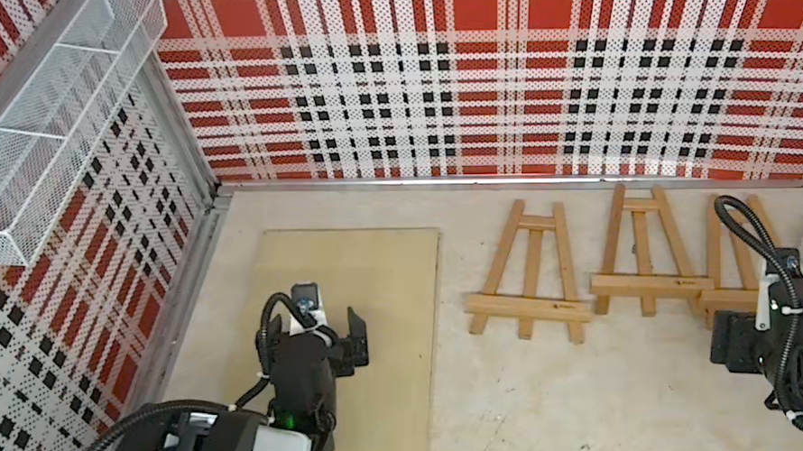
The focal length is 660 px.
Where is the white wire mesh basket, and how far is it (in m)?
(4, 193), 0.707 m
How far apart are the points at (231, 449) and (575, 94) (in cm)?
84.3
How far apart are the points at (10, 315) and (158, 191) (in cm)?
39.0
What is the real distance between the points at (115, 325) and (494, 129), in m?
0.694
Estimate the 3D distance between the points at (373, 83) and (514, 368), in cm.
53.3
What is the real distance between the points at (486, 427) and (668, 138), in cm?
63.9
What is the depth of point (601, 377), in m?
0.993
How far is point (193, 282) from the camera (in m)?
1.122
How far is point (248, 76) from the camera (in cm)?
109.4
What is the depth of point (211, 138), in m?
1.190
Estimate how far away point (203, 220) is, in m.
1.238
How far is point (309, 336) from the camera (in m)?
0.760
